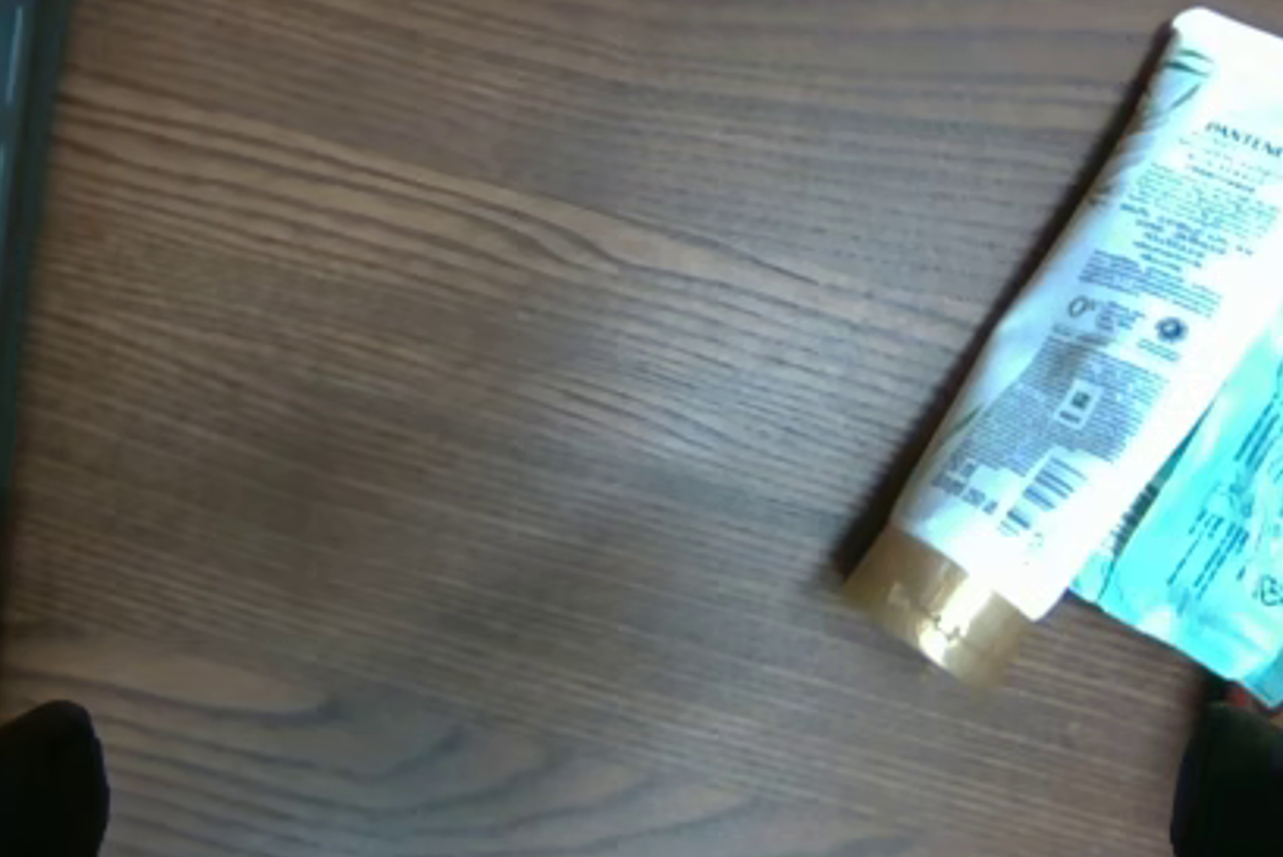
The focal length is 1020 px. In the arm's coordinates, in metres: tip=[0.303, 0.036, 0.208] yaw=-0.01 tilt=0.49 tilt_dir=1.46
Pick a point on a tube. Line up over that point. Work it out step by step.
Tube: at (1137, 306)
Going straight down, the gripper lands at: (581, 535)
Error right in the picture ~ 0.153 m
Error up in the picture ~ 0.068 m
Picture right, in the arm's axes = (cos(yaw), sin(yaw)) = (cos(-0.01), sin(-0.01)) = (1.000, -0.010)
Picture up, in the arm's axes = (-sin(yaw), cos(yaw)) = (0.010, 1.000)
Move = error right * picture right + error up * picture up = 0.153 * (1.000, -0.010) + 0.068 * (0.010, 1.000) = (0.154, 0.066) m
Target = tip + move = (0.303, 0.036) + (0.154, 0.066) = (0.457, 0.102) m
Length of the move = sqrt(0.154**2 + 0.066**2) = 0.168 m
Already lined up (within 0.02 m)? 0.168 >= 0.02, so no
